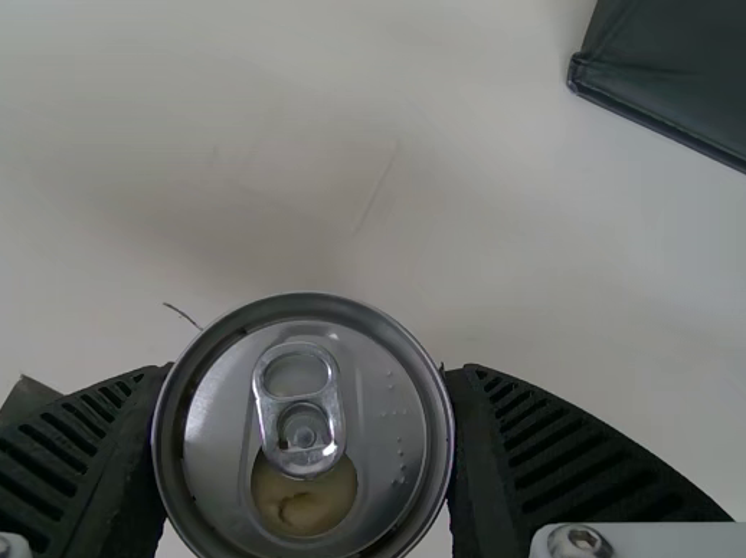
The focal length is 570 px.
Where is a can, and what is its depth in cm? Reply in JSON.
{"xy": [304, 417], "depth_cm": 9.5}
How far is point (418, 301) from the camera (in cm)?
26.2
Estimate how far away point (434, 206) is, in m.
0.270
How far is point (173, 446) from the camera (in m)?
0.097
